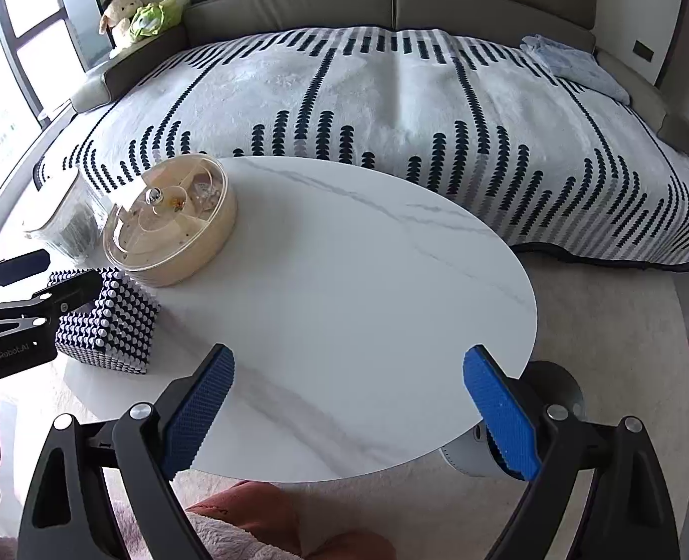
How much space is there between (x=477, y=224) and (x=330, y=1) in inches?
42.52

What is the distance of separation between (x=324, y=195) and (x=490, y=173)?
36.0cm

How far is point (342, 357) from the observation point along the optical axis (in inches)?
14.37

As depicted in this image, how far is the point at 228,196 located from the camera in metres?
0.433

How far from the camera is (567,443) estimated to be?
0.062 m

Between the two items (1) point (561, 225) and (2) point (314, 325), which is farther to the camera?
(1) point (561, 225)

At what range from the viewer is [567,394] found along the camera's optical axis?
1.461 ft

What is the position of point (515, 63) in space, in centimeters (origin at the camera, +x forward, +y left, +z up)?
(69.7, -55.2, 68.9)

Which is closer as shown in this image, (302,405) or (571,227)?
(302,405)

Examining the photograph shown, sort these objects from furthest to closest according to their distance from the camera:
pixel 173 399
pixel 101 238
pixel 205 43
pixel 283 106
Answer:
1. pixel 205 43
2. pixel 283 106
3. pixel 101 238
4. pixel 173 399

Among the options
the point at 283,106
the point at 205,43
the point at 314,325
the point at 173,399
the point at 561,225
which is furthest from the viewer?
the point at 205,43

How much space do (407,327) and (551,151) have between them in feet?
1.697

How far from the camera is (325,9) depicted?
855mm

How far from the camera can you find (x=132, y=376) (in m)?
0.353

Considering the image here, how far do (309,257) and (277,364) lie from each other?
0.155 m

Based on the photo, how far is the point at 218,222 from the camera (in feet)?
1.362

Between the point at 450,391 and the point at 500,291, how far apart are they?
0.522 ft

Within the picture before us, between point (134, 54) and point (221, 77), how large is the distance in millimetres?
512

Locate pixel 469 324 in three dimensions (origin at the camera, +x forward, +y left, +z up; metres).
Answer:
(0.377, -0.162, -0.059)

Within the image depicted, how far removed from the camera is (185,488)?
601 mm

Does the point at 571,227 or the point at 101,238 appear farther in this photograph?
the point at 571,227

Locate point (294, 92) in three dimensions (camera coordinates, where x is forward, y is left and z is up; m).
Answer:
(0.603, 0.116, 0.423)

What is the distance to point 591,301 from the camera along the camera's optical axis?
77.8 centimetres
